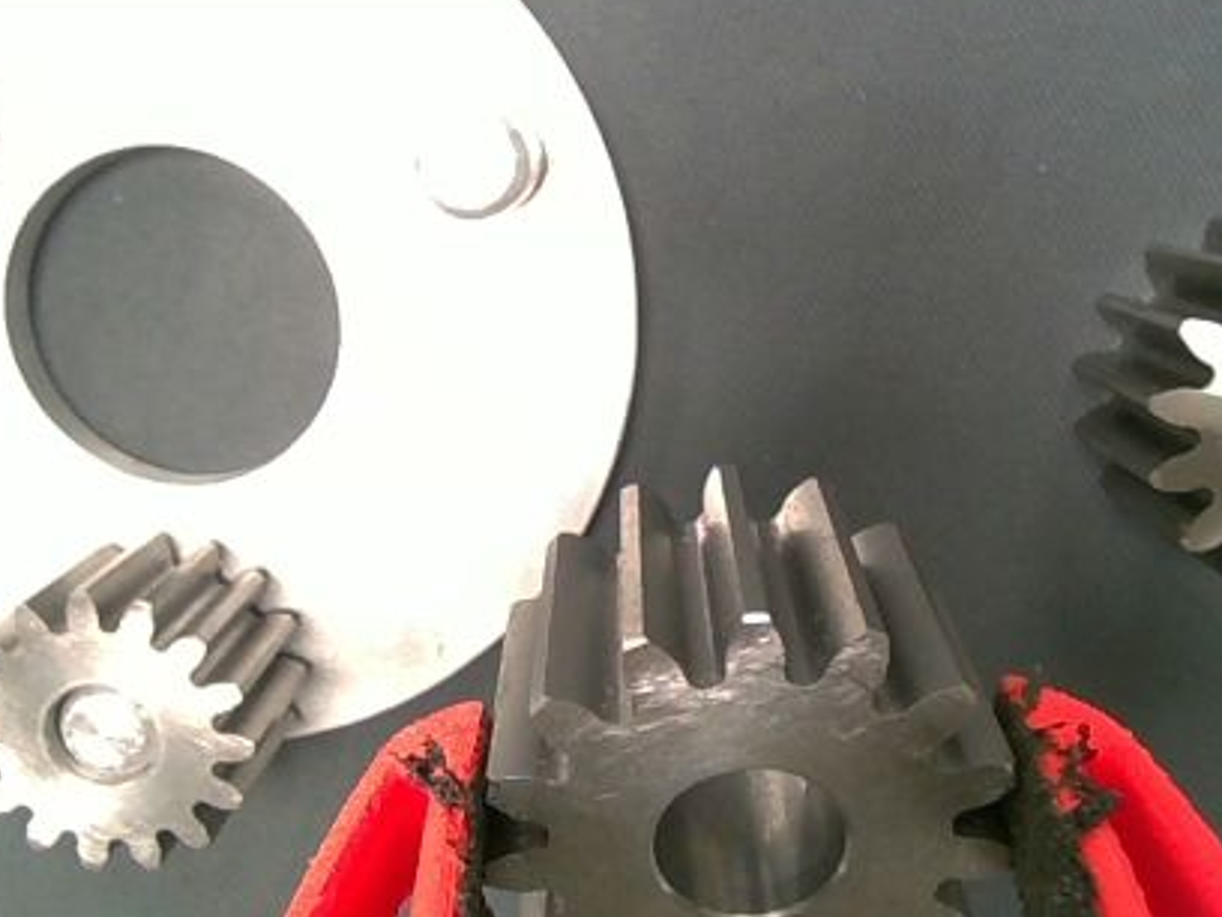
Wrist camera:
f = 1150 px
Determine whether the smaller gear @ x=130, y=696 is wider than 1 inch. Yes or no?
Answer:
Yes
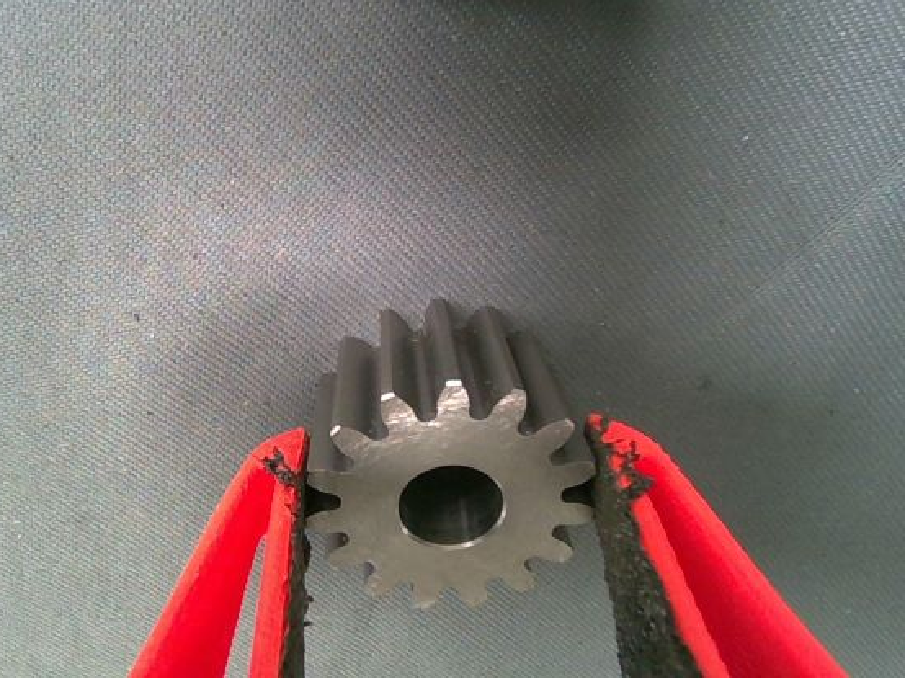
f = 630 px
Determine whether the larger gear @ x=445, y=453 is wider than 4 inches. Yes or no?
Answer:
No
